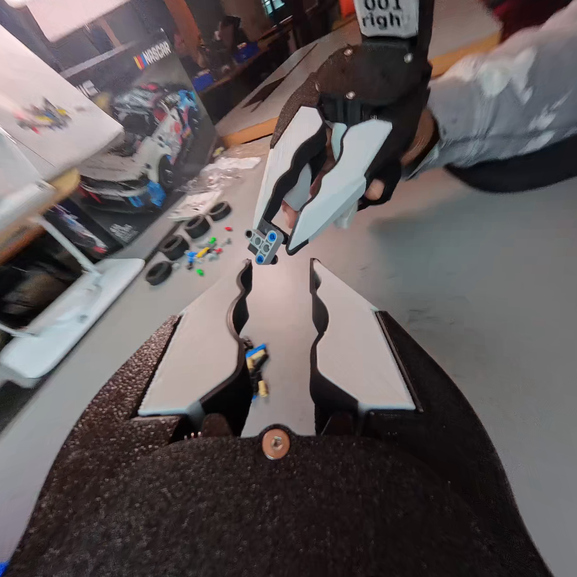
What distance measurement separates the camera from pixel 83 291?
42.6cm

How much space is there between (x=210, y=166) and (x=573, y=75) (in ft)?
1.99

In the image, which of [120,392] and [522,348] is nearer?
[120,392]

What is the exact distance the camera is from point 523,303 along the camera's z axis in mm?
173

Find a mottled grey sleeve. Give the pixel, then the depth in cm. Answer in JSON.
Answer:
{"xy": [499, 109], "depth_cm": 21.1}

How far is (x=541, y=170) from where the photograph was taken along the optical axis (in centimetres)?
22.0

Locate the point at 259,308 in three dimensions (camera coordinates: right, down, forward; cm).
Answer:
(-3.1, 2.2, 26.5)

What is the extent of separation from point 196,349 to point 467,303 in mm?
202

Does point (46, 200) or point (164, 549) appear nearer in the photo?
point (164, 549)

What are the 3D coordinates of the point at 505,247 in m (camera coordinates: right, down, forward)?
(0.183, -0.034, 0.205)

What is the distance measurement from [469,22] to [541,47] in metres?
0.49

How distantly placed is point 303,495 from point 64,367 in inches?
16.33

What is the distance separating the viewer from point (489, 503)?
0.154ft

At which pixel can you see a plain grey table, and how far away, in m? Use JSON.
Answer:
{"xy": [453, 312], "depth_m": 0.188}

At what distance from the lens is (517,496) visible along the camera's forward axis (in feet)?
0.40

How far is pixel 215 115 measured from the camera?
8.712 feet

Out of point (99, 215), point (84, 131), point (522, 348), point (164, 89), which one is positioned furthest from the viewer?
point (164, 89)

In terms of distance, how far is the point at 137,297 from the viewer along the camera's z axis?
372mm

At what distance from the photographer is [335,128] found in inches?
7.64
